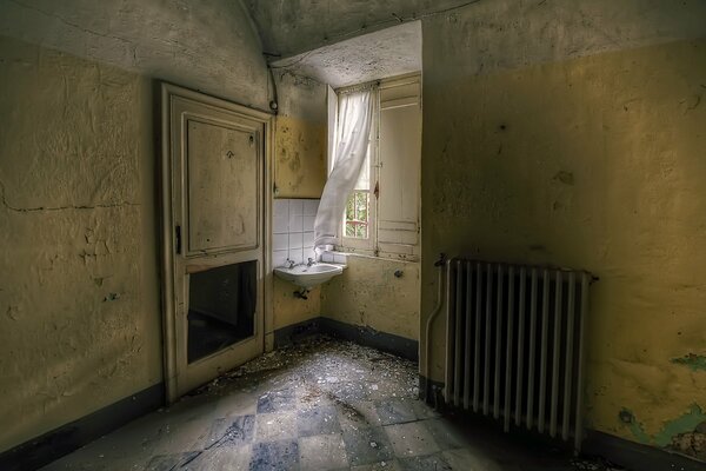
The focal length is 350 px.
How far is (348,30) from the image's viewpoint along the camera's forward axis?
7.88 ft

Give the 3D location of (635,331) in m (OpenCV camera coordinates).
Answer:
(1.35, 0.46, 1.67)

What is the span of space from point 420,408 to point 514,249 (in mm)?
1160

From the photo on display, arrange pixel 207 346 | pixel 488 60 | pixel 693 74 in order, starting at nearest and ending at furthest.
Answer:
1. pixel 693 74
2. pixel 488 60
3. pixel 207 346

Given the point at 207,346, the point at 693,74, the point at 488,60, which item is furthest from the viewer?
the point at 207,346

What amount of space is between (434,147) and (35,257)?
2.17 metres

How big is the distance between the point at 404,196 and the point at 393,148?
42 cm

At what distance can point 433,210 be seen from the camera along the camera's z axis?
2195mm

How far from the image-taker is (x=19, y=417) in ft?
5.25

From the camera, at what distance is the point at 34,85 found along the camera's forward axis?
5.26ft

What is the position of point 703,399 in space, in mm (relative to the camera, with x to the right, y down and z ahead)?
(1544, 724, 1541)

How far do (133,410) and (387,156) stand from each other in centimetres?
254

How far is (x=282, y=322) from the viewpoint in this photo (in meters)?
3.13

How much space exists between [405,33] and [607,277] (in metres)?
1.89

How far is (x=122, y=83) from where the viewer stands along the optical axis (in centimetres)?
192

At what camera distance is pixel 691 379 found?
1.57m

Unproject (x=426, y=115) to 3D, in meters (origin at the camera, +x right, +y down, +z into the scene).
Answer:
(0.46, -0.75, 2.19)

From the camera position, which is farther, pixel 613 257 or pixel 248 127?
pixel 248 127

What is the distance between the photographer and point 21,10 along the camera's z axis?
1547 mm

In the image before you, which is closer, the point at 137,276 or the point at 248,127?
the point at 137,276

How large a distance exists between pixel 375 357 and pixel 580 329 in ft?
5.44

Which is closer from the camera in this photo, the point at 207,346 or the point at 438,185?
the point at 438,185

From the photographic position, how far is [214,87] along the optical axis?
2414 millimetres
